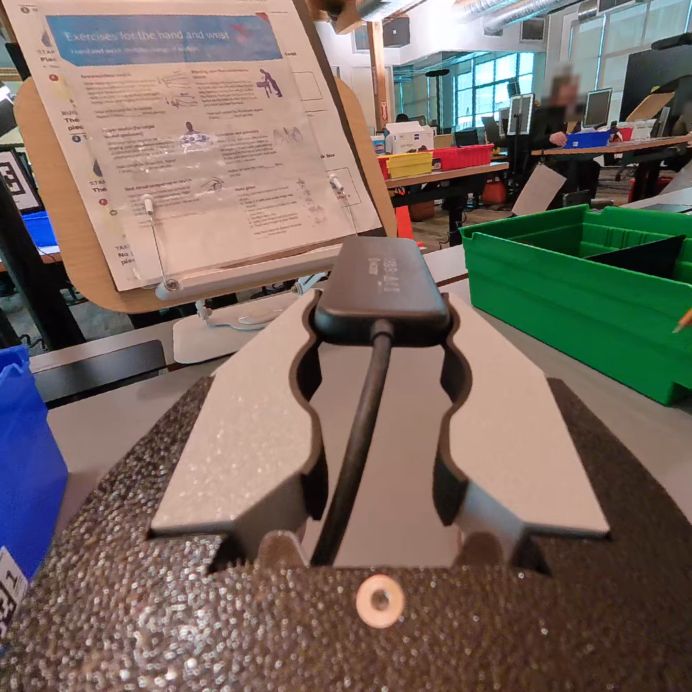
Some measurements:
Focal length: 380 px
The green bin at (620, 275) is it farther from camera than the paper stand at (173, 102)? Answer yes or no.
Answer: no
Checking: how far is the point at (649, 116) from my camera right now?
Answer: 106.9 inches from the camera.
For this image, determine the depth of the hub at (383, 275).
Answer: Roughly 5.3 inches from the viewpoint.
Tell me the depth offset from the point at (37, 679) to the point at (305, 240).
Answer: 14.7 inches more distance.
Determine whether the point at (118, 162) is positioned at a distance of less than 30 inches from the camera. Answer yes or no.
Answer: yes
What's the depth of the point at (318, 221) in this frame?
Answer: Roughly 17.1 inches from the viewpoint.
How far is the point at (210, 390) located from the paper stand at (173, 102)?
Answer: Around 16.9 inches.
